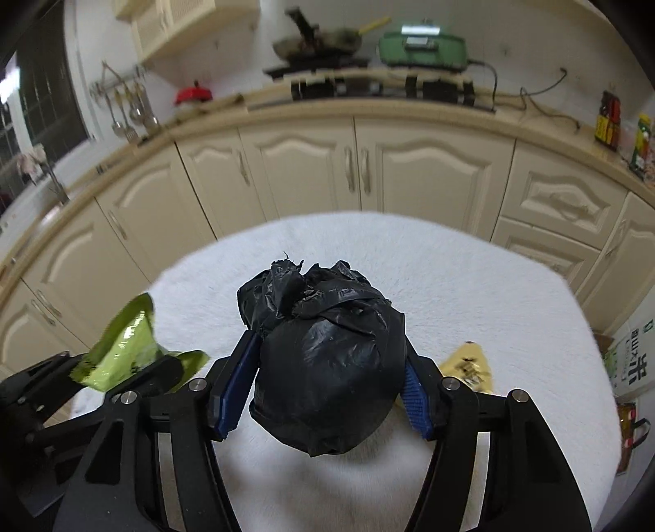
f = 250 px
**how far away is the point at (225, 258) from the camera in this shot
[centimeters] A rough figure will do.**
From the lens, the point at (225, 258) is about 27 centimeters away.

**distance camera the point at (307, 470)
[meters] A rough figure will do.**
The camera sees the point at (307, 470) at a depth of 0.12 meters.

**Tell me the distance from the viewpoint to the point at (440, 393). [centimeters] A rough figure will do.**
Along the camera's viewing axis, the point at (440, 393) is 7 centimeters out.

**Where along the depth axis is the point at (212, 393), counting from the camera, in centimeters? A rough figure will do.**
From where the picture was taken, the point at (212, 393) is about 7 centimeters away.

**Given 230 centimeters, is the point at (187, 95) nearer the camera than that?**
Yes

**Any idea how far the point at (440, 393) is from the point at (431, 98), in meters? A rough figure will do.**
The segment joining the point at (440, 393) and the point at (431, 98) has a length of 0.68 meters.

